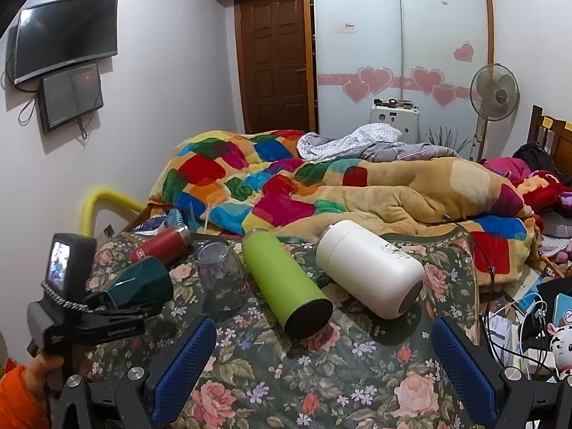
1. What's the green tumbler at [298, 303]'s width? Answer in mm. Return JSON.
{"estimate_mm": 60}
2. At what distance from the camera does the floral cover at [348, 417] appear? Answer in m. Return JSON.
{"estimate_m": 0.229}
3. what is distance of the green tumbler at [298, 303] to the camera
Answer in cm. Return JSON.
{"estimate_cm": 27.6}
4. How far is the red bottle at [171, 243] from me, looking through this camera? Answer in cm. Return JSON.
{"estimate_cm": 41.3}
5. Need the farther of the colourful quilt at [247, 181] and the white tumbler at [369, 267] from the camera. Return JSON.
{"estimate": "colourful quilt"}
